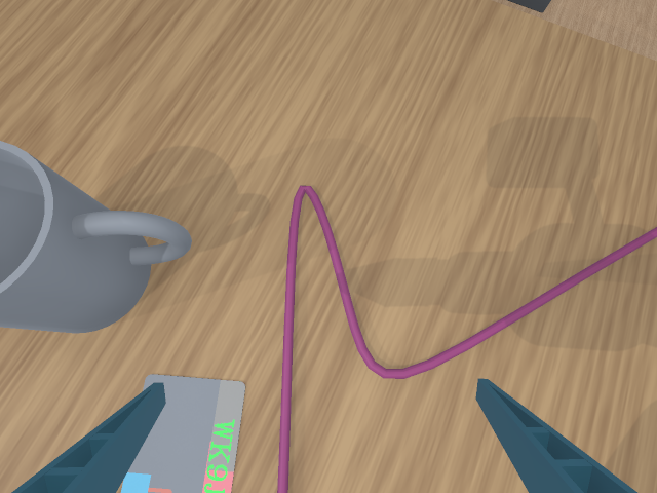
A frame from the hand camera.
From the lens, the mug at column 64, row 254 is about 13.9 cm away.
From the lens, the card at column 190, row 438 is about 18.4 cm away.
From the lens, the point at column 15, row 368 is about 19.2 cm away.
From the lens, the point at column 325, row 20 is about 26.8 cm away.
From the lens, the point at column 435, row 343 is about 20.2 cm away.
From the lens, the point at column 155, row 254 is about 18.6 cm away.
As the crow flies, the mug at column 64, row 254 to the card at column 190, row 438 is 11.1 cm.
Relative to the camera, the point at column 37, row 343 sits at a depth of 19.5 cm.
